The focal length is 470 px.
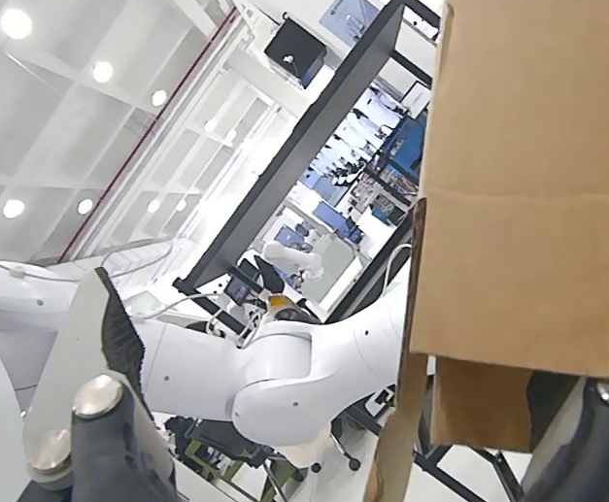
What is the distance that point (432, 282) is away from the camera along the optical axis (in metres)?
0.09

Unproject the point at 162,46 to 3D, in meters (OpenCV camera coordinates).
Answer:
(-1.500, -2.108, 5.022)

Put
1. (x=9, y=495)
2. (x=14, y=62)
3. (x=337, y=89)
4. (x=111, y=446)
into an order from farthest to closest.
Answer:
(x=14, y=62) > (x=337, y=89) > (x=9, y=495) > (x=111, y=446)

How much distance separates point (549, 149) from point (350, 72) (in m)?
0.88

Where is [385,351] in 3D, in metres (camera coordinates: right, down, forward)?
(0.078, 0.102, 0.464)

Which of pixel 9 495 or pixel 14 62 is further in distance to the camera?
pixel 14 62

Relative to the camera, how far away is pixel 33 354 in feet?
1.56

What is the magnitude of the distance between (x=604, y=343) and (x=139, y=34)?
536.2 cm

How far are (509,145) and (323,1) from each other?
3836 mm

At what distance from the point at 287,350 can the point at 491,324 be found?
0.43 m

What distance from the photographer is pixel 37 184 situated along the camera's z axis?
15.929ft

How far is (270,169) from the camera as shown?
0.94 m

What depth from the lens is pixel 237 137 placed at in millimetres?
5690

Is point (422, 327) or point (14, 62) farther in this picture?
point (14, 62)

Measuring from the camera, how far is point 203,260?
953 millimetres

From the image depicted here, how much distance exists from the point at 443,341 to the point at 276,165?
87.9 cm

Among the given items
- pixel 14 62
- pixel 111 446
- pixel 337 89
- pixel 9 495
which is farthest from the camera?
pixel 14 62

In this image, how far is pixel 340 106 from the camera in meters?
1.01

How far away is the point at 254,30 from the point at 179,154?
168.2cm

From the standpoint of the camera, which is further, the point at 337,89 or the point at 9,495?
the point at 337,89

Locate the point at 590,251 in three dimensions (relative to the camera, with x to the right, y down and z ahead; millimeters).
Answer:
(54, 1, 83)

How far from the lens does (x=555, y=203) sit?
8.8 cm

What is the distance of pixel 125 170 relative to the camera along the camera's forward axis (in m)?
5.47
